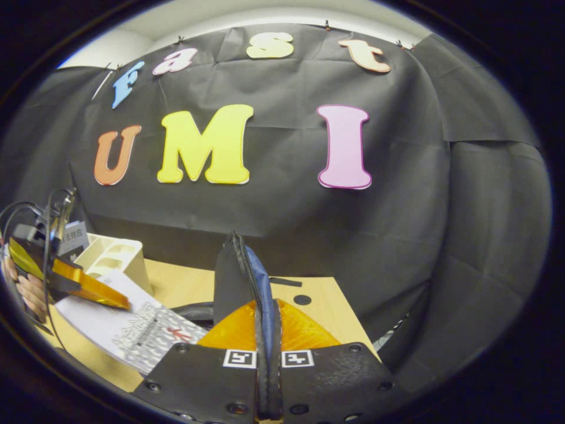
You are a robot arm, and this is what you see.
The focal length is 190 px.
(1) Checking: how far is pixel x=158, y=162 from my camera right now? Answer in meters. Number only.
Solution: 0.607
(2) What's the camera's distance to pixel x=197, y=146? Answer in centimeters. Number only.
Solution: 59.1
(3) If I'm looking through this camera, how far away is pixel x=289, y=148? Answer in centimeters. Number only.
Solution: 56.5
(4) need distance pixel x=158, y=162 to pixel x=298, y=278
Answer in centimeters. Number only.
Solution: 73.7
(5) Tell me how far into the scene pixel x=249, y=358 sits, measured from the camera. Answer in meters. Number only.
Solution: 0.056
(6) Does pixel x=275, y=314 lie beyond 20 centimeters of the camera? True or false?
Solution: False.
